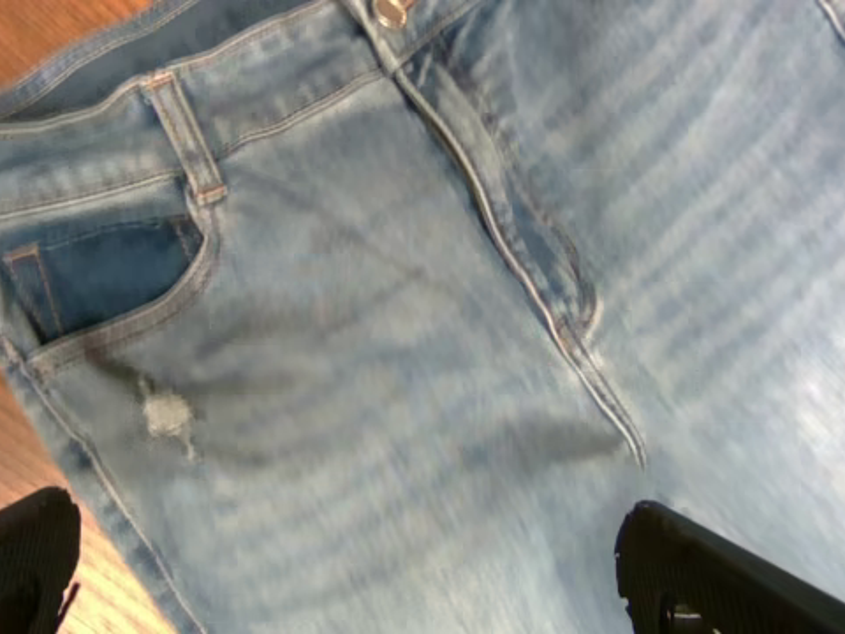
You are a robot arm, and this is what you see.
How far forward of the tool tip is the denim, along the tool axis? 0.166 meters.
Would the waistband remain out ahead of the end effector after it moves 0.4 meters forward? No.
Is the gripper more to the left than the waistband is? No.
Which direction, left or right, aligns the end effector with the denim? Right.
